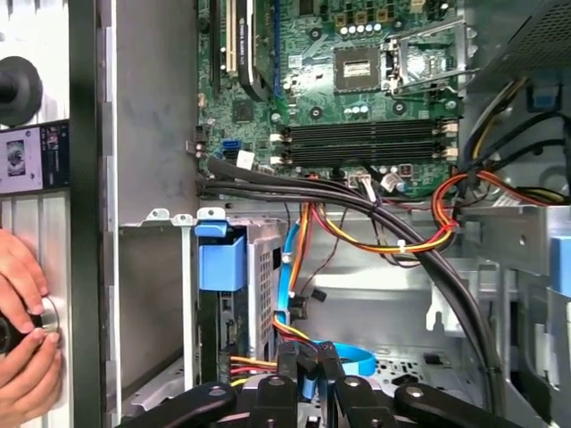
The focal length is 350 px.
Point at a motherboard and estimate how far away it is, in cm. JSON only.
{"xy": [332, 89], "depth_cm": 32.7}
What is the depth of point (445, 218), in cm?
26.4
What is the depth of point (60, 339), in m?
0.41
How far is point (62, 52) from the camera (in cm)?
41.0
